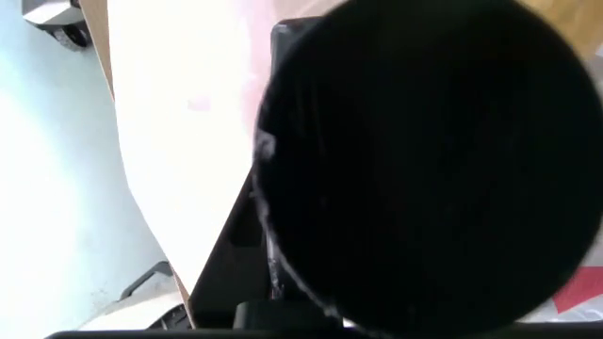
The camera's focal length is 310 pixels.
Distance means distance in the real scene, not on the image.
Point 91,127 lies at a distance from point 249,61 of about 1.35 m.
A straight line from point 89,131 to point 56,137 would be 0.15 m long.
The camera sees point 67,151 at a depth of 1.21 m.
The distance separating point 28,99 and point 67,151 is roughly 0.39 m.
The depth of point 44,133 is 1.26 m.
